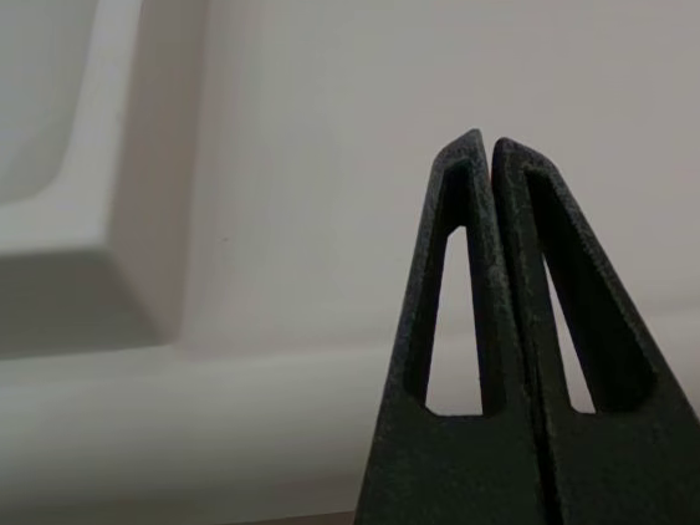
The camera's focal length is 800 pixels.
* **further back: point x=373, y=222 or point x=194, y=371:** point x=373, y=222
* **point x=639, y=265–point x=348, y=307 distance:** 96 millimeters
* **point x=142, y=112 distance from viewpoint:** 233 millimeters
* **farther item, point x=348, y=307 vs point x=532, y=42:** point x=532, y=42
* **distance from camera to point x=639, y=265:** 255 millimeters
